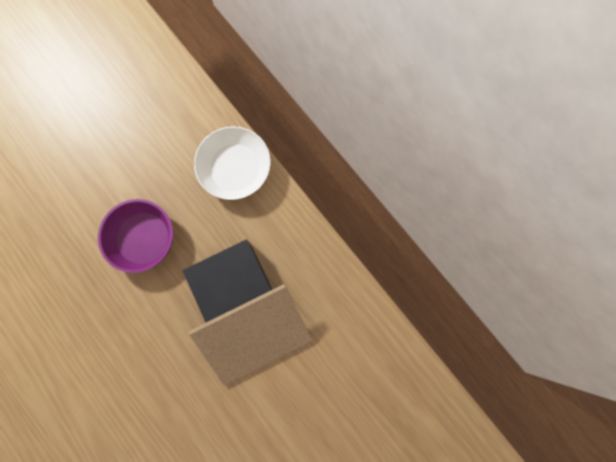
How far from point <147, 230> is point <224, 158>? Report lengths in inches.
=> 6
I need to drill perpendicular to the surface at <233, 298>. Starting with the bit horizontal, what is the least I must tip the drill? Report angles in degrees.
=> 90
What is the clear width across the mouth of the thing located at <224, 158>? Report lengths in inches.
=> 4
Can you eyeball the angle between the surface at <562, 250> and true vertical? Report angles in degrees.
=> 0
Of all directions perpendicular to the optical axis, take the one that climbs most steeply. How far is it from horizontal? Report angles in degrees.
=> 10
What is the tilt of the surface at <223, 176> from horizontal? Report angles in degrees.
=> 0
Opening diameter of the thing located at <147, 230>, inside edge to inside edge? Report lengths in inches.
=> 4
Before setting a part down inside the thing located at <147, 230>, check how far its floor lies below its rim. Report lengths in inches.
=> 1
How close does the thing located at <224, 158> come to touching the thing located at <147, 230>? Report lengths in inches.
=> 3
